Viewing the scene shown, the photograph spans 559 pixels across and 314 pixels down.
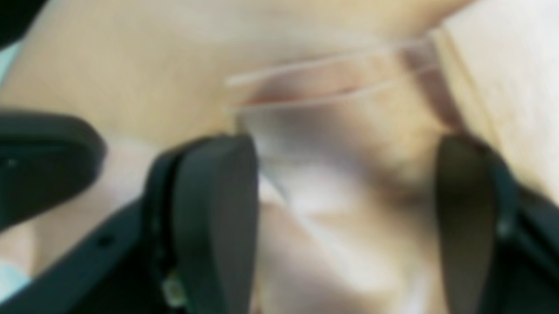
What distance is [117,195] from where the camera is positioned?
0.546 ft

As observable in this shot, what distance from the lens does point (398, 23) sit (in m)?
0.121

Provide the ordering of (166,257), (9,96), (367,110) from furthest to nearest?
(9,96) → (367,110) → (166,257)

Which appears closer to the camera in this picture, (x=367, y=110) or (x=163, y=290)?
(x=163, y=290)

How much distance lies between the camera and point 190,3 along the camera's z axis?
0.156 m

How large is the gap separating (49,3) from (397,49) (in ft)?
0.396

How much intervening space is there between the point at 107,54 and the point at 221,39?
40 millimetres

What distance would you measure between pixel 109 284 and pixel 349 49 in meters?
0.081

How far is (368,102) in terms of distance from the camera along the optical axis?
0.118m

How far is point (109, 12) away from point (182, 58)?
1.14 inches

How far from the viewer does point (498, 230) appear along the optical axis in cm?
7.7

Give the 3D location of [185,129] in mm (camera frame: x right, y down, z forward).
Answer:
(-29, -8, 160)

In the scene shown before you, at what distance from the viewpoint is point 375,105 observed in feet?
0.386

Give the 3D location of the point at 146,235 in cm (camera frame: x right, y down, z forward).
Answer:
(-2.2, 1.4, 8.4)

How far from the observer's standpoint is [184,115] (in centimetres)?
16.0

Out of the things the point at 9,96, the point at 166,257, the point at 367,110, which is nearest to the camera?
the point at 166,257

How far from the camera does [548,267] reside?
0.223ft

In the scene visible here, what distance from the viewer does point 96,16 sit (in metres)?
0.167

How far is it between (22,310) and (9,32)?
0.475 feet

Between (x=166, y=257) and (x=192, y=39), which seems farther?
(x=192, y=39)

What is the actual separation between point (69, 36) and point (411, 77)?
0.381 feet

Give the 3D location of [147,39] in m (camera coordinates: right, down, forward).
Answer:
(-0.041, -0.037, 0.162)

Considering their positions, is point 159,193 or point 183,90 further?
point 183,90
